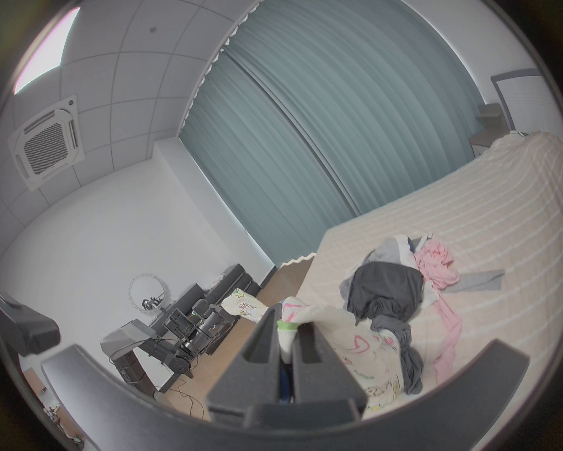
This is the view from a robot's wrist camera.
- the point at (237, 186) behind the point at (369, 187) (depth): 0.76 m.
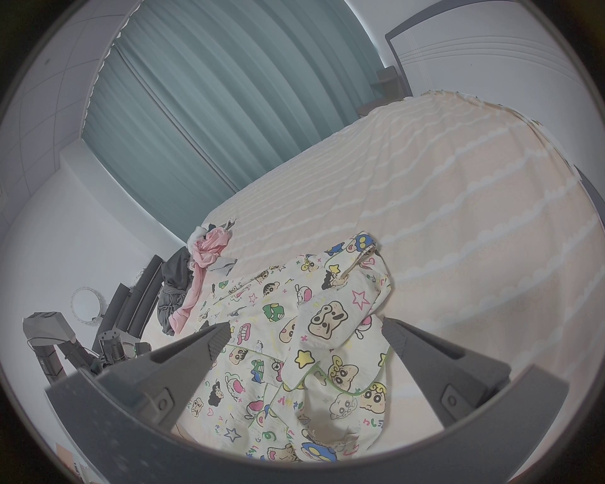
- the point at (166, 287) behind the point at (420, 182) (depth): 0.33 m.
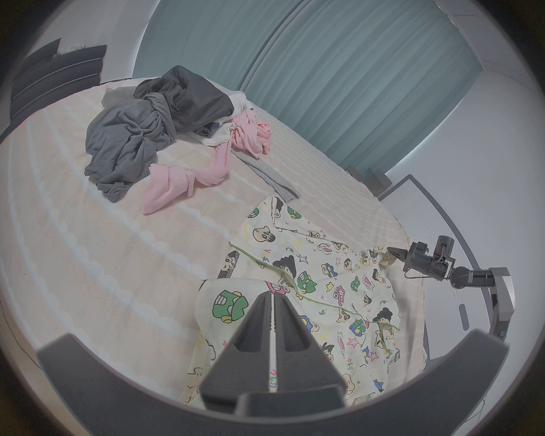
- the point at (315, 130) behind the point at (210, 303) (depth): 1.10 m.
